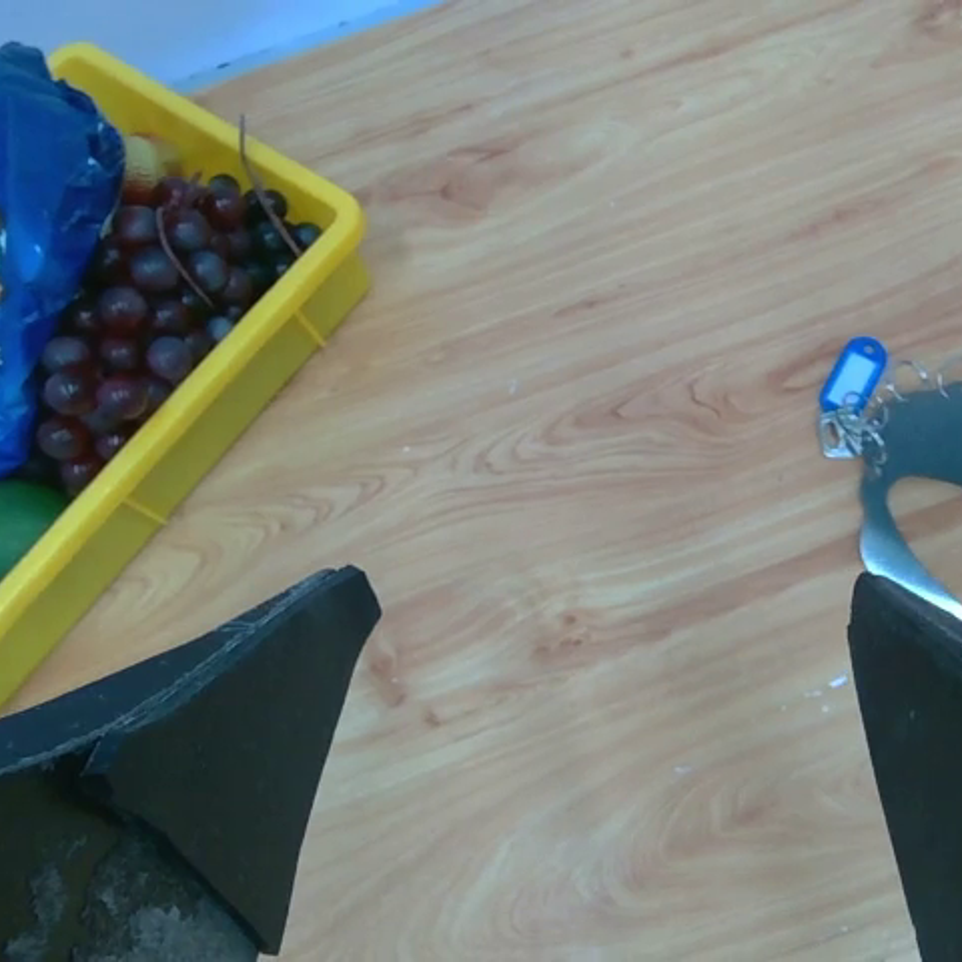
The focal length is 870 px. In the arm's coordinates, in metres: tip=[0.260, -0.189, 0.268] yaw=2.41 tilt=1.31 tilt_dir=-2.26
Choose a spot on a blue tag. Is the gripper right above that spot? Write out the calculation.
Blue tag: at (858, 365)
Spot straight below the gripper: (674, 761)
Gap right in the picture: about 0.096 m
Gap up in the picture: about 0.187 m
Picture right, in the arm's axes = (cos(yaw), sin(yaw)) = (cos(2.41), sin(2.41)) = (-0.744, 0.668)
Picture up, in the arm's axes = (-sin(yaw), cos(yaw)) = (-0.668, -0.744)
Move = gap right * picture right + gap up * picture up = 0.096 * (-0.744, 0.668) + 0.187 * (-0.668, -0.744) = (-0.196, -0.075) m
New position = tip + move = (0.260, -0.189) + (-0.196, -0.075) = (0.064, -0.264) m
Length of the move = sqrt((-0.196)^2 + (-0.075)^2) = 0.210 m
Lined up (within 0.02 m)? 0.210 >= 0.02, so no
